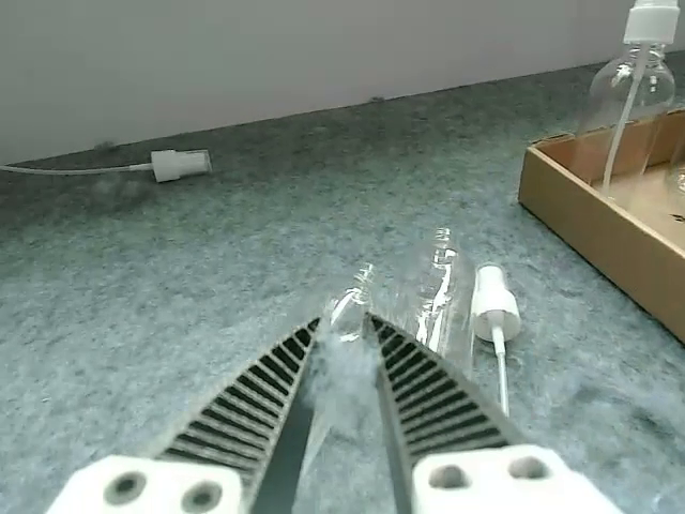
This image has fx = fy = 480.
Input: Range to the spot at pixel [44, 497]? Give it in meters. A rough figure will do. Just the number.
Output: 0.19
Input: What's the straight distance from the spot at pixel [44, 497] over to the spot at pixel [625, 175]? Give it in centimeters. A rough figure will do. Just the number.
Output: 34
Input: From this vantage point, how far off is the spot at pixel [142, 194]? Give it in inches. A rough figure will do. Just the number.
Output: 14
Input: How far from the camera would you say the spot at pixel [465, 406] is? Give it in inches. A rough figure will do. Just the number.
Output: 4
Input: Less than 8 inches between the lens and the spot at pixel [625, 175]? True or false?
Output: false
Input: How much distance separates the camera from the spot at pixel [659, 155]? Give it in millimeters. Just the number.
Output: 356
